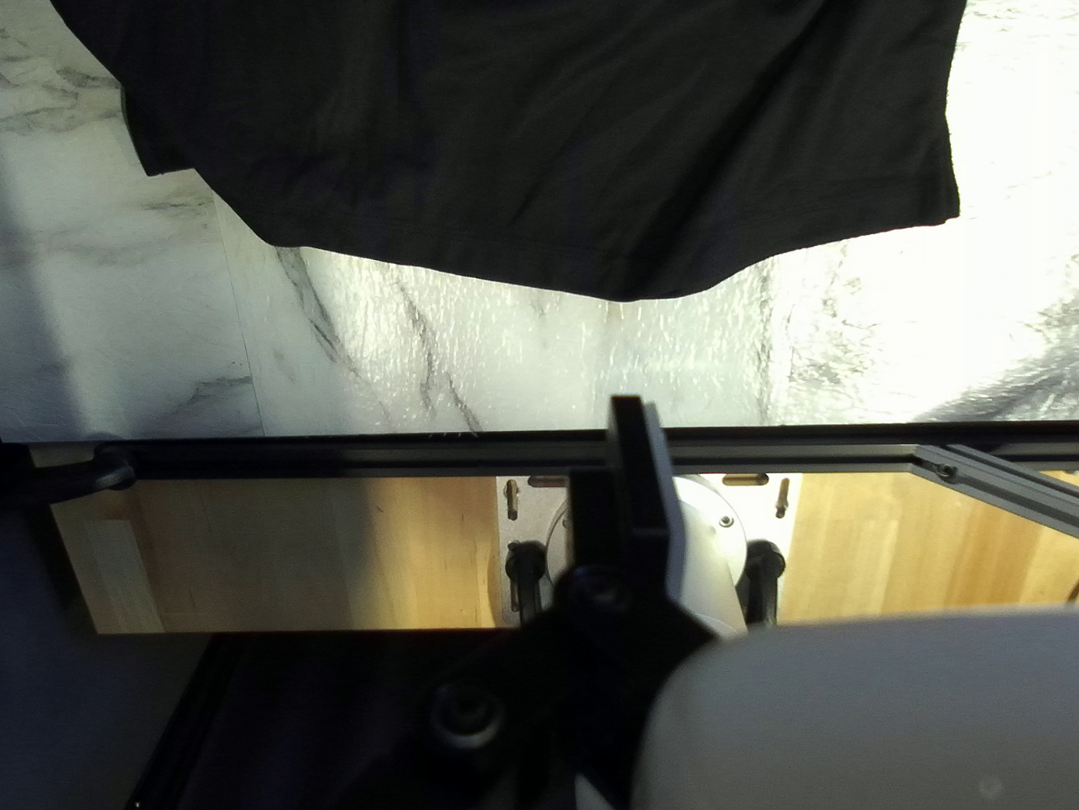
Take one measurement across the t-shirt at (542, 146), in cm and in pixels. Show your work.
Real size: about 39.2 cm
Opposite edges: (144, 146), (949, 146)
Size in pixels = 949 - 144 = 805 px
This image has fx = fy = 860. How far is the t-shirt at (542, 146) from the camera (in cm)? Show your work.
Depth = focal length * real size / size in pixels = 860 * 39.2 / 805 = 41.9 cm
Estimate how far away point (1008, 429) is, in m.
0.500
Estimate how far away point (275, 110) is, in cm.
40.2
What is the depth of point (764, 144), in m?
0.415
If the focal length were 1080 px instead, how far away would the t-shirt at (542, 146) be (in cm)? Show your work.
Depth = focal length * real size / size in pixels = 1080 * 39.2 / 805 = 52.6 cm
